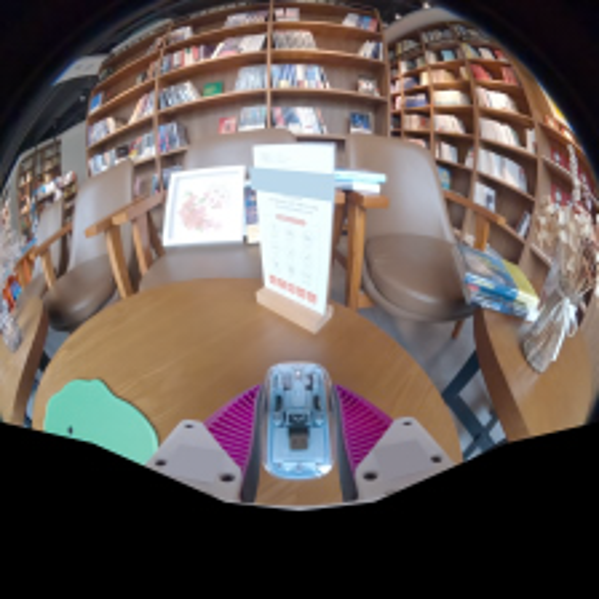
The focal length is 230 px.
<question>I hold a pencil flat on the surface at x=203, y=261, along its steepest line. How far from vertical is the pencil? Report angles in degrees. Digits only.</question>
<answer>89</answer>
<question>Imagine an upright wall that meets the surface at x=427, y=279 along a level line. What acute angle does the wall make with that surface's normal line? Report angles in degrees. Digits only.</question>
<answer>1</answer>
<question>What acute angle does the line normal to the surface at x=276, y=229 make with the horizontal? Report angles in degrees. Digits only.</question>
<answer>1</answer>
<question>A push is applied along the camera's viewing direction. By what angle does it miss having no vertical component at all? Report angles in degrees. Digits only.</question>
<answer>38</answer>
